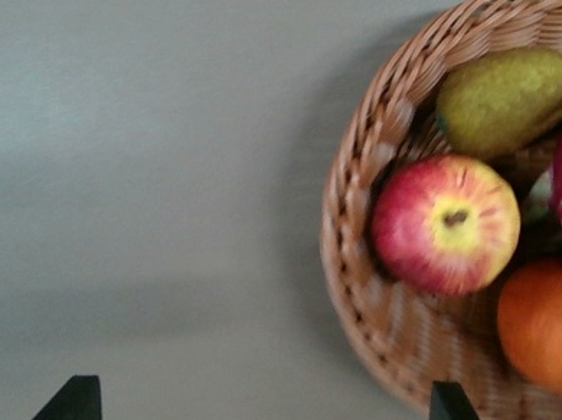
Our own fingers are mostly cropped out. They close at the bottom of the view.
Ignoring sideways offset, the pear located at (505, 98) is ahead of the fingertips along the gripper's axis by 0.108 metres.
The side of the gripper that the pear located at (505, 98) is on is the right.
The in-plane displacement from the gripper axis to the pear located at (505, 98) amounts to 0.106 metres to the right and 0.102 metres up.
